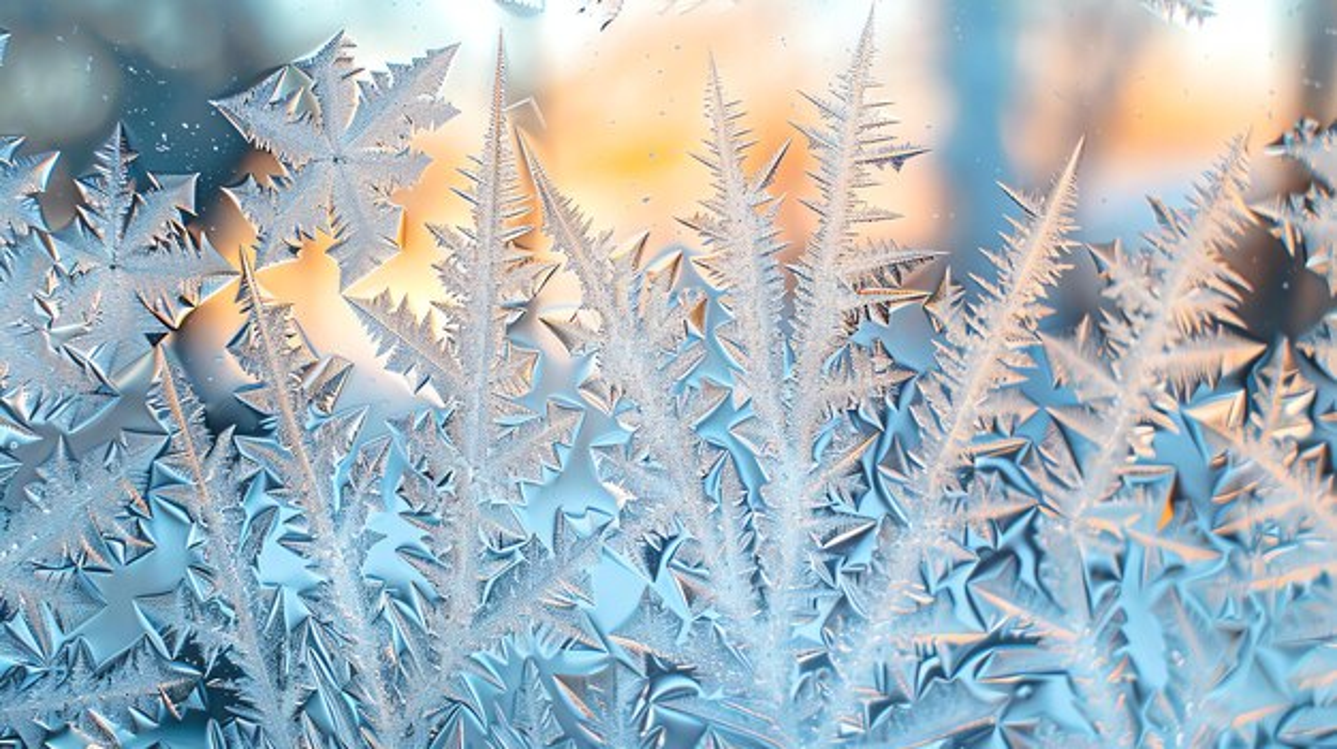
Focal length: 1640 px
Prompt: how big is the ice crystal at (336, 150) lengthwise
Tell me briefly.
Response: Maybe 21 mm.

